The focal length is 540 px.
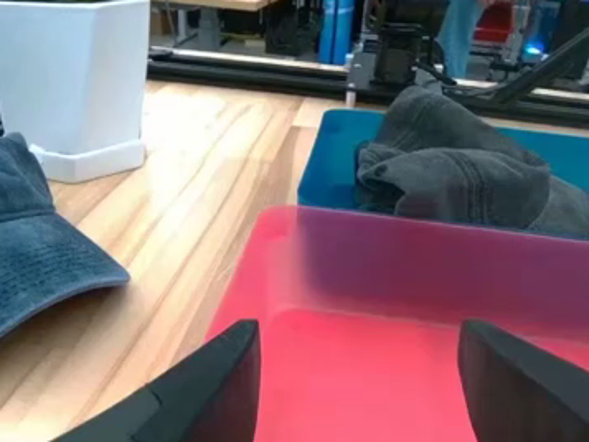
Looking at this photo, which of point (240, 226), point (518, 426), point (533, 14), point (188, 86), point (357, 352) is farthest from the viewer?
point (533, 14)

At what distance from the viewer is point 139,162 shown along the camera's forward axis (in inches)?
20.40

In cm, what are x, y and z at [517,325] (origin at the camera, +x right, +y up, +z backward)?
(14.2, -6.7, -33.2)

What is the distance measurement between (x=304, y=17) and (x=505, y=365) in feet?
11.346

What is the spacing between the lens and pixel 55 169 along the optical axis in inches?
18.77

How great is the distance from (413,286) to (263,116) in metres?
0.391

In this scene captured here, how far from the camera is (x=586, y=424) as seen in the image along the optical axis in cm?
6.2

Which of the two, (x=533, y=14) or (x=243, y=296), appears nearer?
(x=243, y=296)

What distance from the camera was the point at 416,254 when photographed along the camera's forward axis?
0.319m

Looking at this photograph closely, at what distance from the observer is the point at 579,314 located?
32.5cm

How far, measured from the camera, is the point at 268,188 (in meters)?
0.493

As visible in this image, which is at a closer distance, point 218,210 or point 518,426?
point 518,426

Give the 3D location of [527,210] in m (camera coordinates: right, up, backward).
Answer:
(0.145, 0.006, -0.327)

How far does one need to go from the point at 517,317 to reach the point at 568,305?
0.103ft

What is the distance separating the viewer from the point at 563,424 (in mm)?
67

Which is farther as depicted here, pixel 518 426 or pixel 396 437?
pixel 396 437

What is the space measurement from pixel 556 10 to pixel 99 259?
4.165 meters

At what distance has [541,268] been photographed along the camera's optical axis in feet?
1.018

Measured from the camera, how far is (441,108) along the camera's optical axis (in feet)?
1.294

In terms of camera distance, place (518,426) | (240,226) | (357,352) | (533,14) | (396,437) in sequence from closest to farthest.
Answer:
(518,426) < (396,437) < (357,352) < (240,226) < (533,14)

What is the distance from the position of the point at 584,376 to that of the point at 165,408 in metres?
0.060

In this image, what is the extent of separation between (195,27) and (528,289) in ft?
8.307

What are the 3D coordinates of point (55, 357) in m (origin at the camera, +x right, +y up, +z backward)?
(-0.132, -0.076, -0.296)
